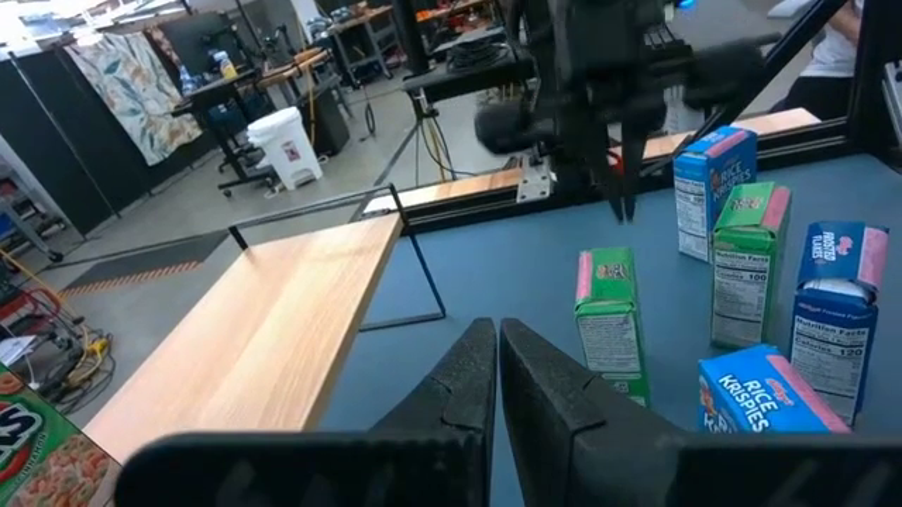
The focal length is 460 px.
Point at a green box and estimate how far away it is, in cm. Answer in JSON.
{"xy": [609, 323], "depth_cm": 30.8}
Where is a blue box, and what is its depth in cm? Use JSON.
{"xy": [758, 400], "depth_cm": 21.6}
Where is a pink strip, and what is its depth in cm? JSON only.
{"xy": [781, 365], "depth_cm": 22.8}
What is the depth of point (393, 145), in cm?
395.3
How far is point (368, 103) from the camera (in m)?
5.070
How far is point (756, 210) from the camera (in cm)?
33.5
